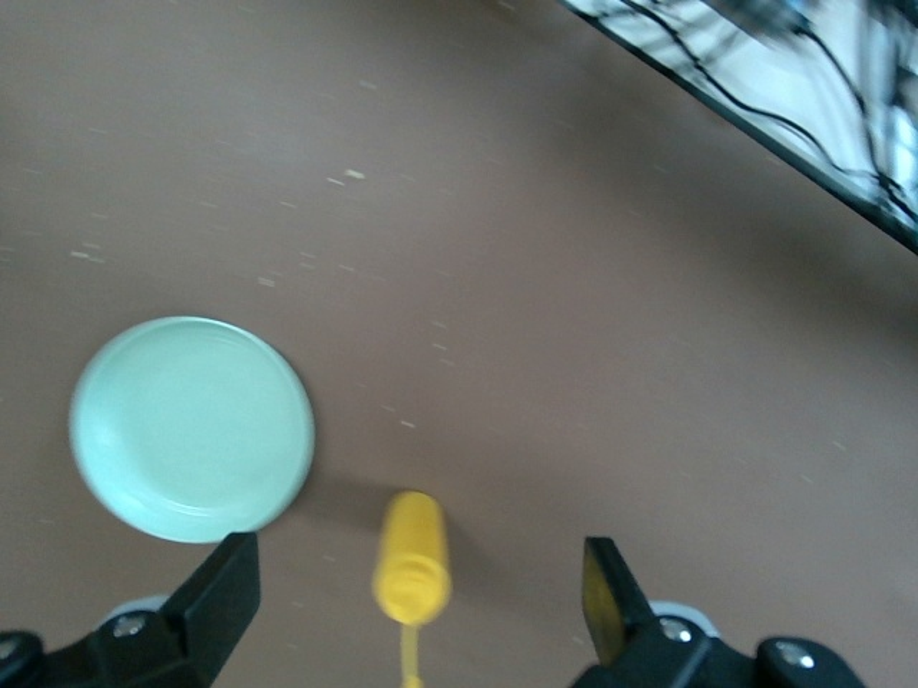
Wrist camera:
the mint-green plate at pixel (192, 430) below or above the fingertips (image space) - Above.
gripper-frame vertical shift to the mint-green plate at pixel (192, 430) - Down by 5.4 centimeters.
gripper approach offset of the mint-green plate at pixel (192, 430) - 33.0 centimeters.
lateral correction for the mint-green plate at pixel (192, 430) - Left.
